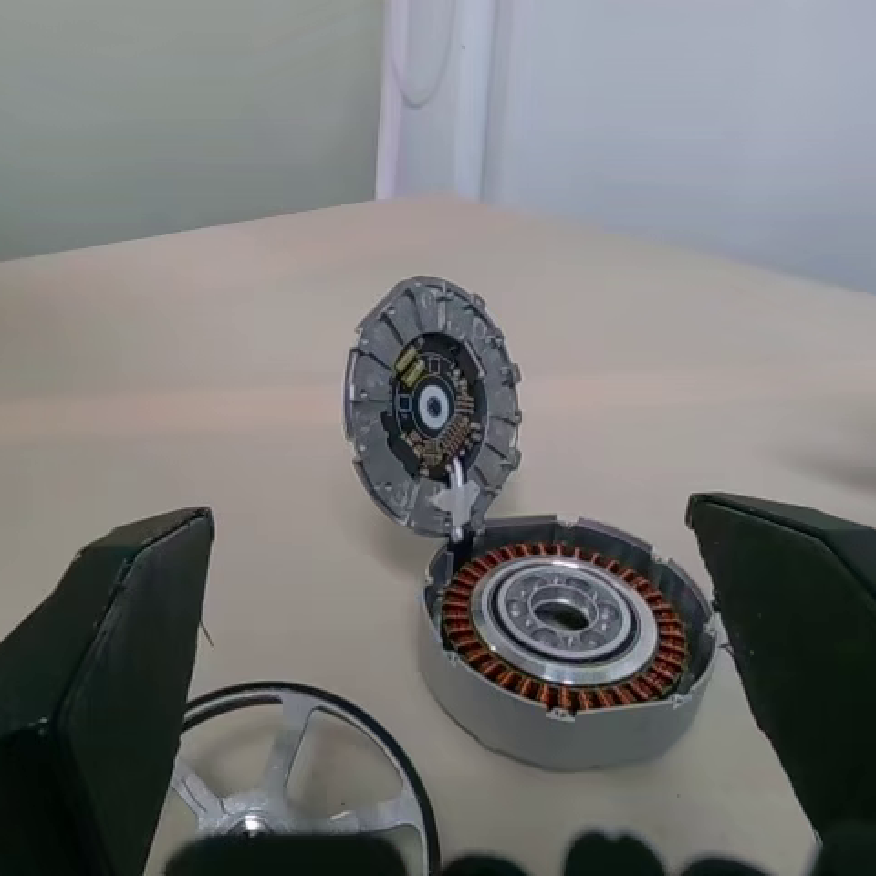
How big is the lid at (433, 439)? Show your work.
True size ≈ 8.9 cm
Edges: (433, 278), (433, 535)
Size in the image = 535 - 278 = 257 px
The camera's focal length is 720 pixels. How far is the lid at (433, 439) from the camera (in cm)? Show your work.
Depth = focal length · true size / size in the image = 720 · 8.9 / 257 = 24.9 cm
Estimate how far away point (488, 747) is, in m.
0.207
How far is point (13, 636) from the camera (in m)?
0.067
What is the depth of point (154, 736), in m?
0.077
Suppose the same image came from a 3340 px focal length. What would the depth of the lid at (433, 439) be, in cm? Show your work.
Depth = focal length · true size / size in the image = 3340 · 8.9 / 257 = 115.7 cm
